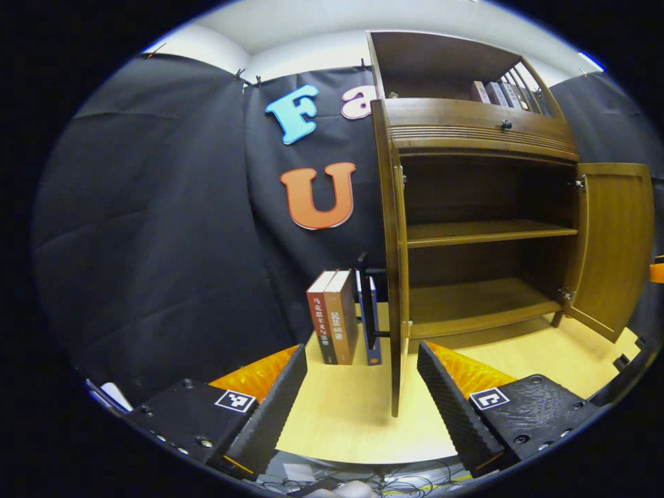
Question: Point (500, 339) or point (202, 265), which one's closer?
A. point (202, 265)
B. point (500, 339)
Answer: B. point (500, 339)

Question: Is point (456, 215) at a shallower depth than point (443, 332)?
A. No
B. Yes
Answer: A. No

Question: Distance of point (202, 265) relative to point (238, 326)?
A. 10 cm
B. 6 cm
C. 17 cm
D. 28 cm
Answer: D. 28 cm

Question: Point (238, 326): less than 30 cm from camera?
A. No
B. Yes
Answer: A. No

